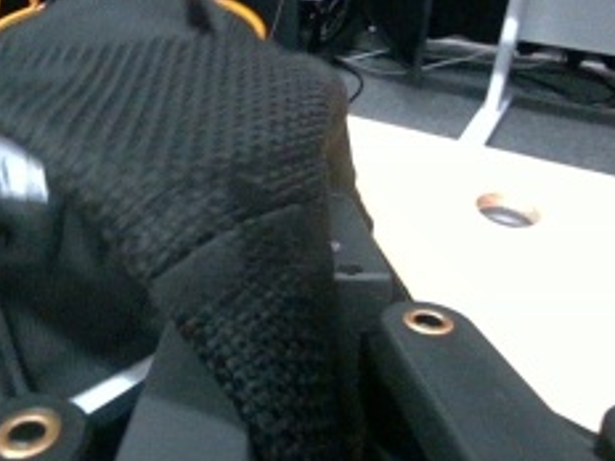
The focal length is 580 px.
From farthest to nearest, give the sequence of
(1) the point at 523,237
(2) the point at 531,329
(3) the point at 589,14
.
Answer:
(3) the point at 589,14 → (1) the point at 523,237 → (2) the point at 531,329

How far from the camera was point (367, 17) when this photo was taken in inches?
86.87

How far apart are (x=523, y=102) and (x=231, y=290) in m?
2.024

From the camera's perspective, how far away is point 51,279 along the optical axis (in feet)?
0.627

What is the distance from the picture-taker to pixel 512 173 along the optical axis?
1.738 ft

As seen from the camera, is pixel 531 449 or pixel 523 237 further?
pixel 523 237

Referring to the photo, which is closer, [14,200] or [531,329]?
[14,200]

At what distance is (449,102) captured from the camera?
1.910 m

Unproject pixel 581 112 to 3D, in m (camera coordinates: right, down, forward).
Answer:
(0.834, -0.366, 1.879)

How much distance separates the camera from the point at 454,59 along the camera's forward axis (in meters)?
2.078

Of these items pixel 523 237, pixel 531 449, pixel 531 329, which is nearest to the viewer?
pixel 531 449

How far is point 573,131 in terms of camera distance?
1.795 meters

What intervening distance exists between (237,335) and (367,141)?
51.2 cm

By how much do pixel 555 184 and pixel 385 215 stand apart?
153mm

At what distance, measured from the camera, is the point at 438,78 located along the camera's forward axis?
203.9 cm

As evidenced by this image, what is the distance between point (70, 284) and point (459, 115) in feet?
5.866

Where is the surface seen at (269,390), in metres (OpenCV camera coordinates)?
(-0.004, 0.018, 0.065)

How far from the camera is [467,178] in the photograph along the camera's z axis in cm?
52.1

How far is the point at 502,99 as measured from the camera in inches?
71.41

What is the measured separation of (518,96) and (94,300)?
196.0cm

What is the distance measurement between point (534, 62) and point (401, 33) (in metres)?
0.508

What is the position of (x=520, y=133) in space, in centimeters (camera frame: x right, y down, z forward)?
(61.6, -28.5, 176.9)

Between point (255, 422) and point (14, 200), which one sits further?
point (14, 200)
